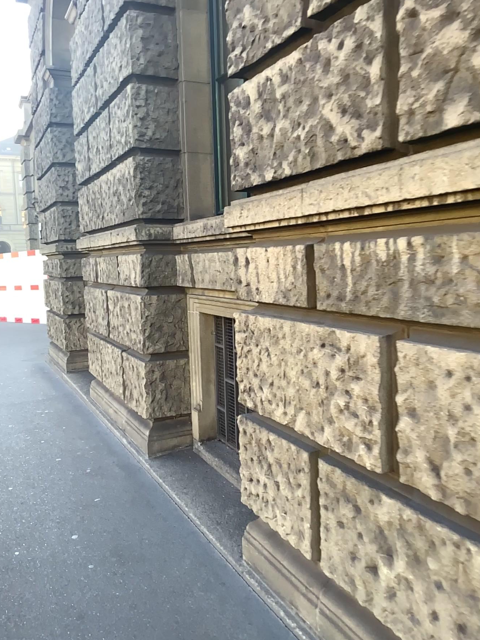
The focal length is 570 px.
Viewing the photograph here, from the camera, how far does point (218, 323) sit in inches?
166

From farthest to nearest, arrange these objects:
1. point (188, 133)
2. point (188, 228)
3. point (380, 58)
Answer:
point (188, 133)
point (188, 228)
point (380, 58)

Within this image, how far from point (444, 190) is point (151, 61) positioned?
3.41 m

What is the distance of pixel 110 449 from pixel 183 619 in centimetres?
236

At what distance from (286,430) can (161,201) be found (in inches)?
96.0

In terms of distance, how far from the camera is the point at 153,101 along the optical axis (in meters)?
4.24

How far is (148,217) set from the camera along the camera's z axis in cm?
425

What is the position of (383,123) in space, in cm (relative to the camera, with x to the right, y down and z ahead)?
(43, -59, 171)

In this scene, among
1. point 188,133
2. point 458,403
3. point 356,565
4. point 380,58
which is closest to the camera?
point 458,403

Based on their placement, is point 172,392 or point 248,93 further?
point 172,392

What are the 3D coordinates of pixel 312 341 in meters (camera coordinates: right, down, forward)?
(0.27, 0.08, 2.13)

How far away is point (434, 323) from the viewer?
5.28 ft

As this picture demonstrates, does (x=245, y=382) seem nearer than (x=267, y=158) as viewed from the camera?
No

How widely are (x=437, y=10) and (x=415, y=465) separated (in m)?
1.26

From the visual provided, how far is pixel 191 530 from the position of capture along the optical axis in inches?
127

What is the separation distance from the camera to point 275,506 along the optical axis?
2.53 meters

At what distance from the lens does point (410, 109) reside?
1588mm

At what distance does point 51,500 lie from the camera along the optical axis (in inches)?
148

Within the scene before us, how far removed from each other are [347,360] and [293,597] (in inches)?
45.2

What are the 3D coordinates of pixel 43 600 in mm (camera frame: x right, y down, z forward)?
(-914, 1303, 2678)

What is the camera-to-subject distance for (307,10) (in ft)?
6.72

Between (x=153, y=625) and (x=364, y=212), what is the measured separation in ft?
6.31
